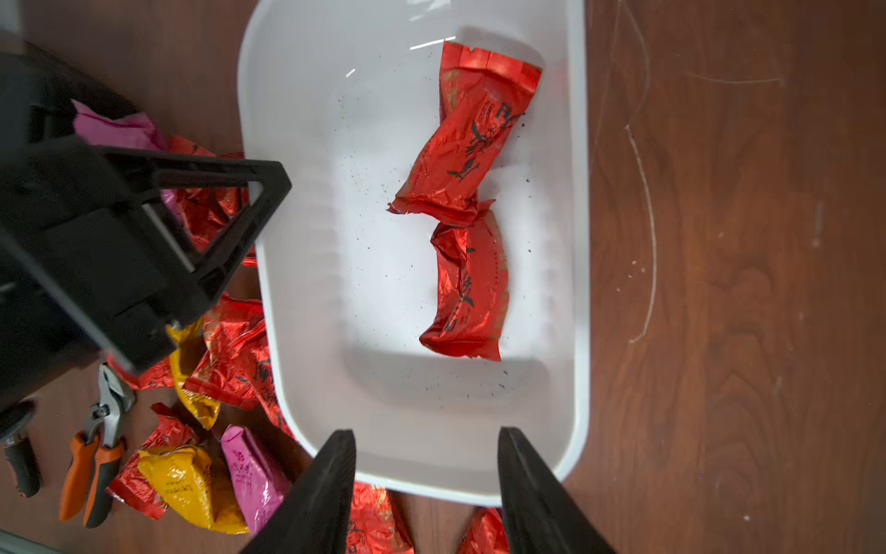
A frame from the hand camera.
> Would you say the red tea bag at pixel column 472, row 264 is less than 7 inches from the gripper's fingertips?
Yes.
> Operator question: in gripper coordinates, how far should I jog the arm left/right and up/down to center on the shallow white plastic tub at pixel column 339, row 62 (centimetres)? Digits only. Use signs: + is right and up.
-6.0, 11.2
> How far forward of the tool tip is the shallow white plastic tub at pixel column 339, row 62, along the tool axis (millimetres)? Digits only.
171
